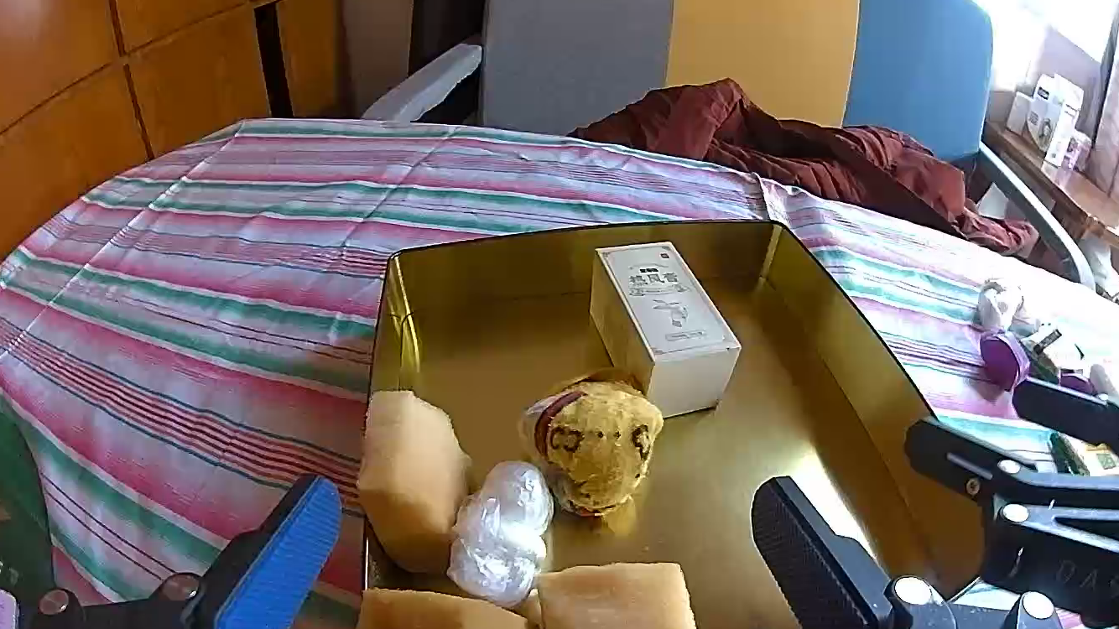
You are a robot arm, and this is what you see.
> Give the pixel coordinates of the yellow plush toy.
(x=598, y=442)
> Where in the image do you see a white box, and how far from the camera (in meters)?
(x=664, y=319), 0.269m
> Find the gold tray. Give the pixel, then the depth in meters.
(x=843, y=319), 0.286m
